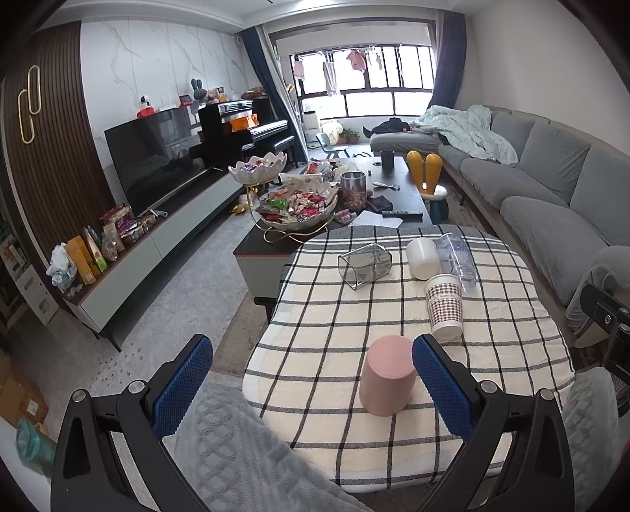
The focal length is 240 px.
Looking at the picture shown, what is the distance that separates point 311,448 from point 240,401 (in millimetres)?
119

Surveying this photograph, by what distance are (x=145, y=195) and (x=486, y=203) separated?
2.325 meters

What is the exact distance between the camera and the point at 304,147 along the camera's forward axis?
123.00 inches

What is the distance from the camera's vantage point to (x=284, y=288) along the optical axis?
50.0cm

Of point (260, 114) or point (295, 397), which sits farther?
point (260, 114)

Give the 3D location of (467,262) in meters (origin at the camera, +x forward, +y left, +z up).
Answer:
(0.393, -0.296, 0.010)

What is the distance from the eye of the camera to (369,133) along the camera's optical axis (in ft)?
8.615

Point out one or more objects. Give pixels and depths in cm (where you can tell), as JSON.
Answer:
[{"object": "clear plastic tumbler", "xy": [456, 258]}, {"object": "white cup", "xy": [422, 259], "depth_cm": 42.7}, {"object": "black-and-white checked tablecloth", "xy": [327, 327], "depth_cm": 40.4}, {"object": "checked paper cup", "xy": [445, 307], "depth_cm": 32.8}, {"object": "smoked glass tumbler", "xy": [365, 266]}]

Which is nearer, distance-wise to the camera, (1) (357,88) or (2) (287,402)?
(2) (287,402)

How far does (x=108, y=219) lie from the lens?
1123 mm

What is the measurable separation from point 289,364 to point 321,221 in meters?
0.504

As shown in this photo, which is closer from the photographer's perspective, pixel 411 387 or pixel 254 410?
pixel 411 387

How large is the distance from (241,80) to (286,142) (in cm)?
129.7

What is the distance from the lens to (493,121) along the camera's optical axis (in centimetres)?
162.1

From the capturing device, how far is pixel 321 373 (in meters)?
0.338

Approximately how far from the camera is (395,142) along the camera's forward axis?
2139 mm

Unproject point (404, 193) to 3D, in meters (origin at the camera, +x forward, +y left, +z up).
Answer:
(1.013, -0.423, 0.337)

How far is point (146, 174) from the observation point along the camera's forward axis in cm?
139.6
